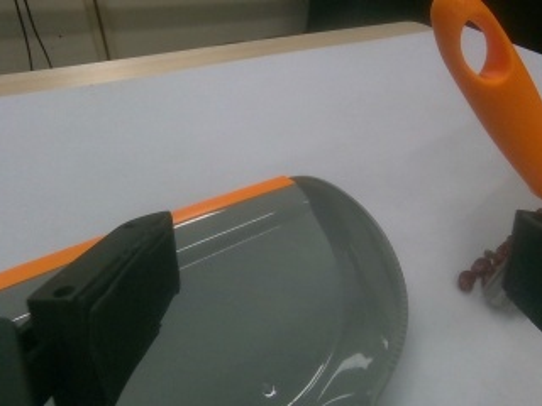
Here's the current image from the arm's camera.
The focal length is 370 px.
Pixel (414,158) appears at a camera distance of 29.0 cm.
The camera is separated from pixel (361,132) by 31.4 cm.
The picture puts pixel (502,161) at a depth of 29.4 cm.
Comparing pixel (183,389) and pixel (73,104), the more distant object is pixel (73,104).
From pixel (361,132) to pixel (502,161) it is 12.2 cm.
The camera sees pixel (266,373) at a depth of 15.6 cm.
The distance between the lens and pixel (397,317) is 17.9 cm.
